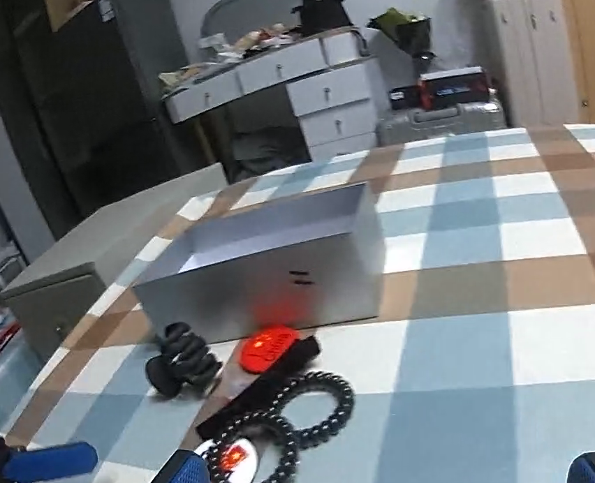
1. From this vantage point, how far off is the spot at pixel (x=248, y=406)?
roughly 22.6 centimetres
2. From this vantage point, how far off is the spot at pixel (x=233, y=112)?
roughly 236.9 centimetres
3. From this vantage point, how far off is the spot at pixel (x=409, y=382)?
roughly 21.5 centimetres
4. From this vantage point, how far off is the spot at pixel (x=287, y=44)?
roughly 174.3 centimetres
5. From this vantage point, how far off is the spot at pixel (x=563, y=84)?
roughly 137.2 centimetres
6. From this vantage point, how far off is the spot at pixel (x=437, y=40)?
roughly 190.6 centimetres
